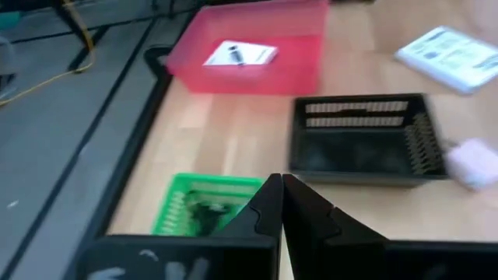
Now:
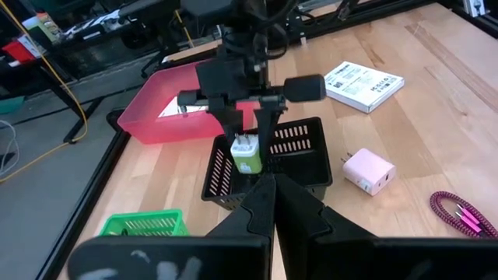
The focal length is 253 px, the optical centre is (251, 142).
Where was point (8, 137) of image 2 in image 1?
[7, 56]
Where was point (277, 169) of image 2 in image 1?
[360, 148]
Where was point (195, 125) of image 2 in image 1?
[256, 80]
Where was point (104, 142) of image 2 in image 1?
[111, 76]
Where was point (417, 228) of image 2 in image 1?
out of view
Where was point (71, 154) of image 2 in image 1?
[76, 84]
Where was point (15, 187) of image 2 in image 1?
[19, 111]
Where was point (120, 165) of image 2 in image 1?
[165, 112]
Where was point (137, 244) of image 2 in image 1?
on the gripper
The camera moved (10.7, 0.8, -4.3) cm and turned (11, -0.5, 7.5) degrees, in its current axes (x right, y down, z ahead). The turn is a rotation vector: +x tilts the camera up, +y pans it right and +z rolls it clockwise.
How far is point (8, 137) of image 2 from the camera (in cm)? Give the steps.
In image 1: (7, 56)
Lens distortion: small
Corrected for the turn = (7, 56) rotated by (-11, 0.5, -7.5) degrees = (14, 138)
Parallax in x = 14 − 8 = 6 px, too small to triangulate
Depth ≈ 309.7 cm
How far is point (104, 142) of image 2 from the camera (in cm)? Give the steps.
In image 1: (111, 76)
Lens distortion: small
Corrected for the turn = (111, 76) rotated by (-11, 0.5, -7.5) degrees = (113, 144)
Parallax in x = 113 − 104 = 9 px, too small to triangulate
Depth ≈ 224.9 cm
